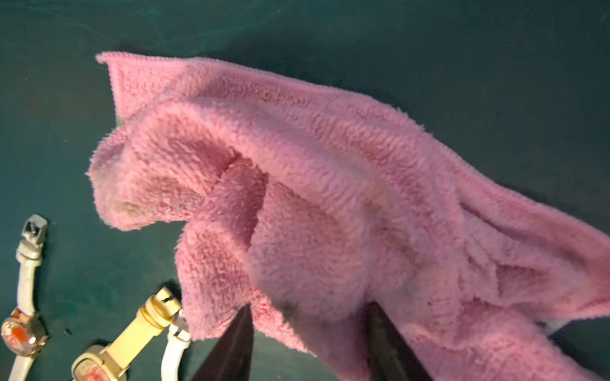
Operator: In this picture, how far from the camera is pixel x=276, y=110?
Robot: 10.0 cm
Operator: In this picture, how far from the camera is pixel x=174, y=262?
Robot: 14.3 cm
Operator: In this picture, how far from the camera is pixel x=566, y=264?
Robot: 9.7 cm
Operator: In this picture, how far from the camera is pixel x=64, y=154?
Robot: 14.3 cm
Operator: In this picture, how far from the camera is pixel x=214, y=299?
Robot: 9.7 cm
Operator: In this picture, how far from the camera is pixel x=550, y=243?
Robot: 10.0 cm
